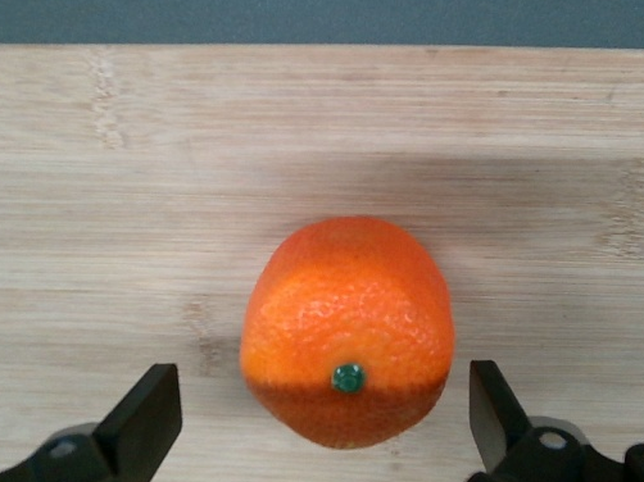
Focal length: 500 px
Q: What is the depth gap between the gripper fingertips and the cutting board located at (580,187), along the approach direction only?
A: Around 1.4 centimeters
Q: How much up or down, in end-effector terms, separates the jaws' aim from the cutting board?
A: 6.8 centimeters up
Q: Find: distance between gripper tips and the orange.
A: Around 4.0 centimeters
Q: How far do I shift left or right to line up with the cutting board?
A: 8.8 centimeters right
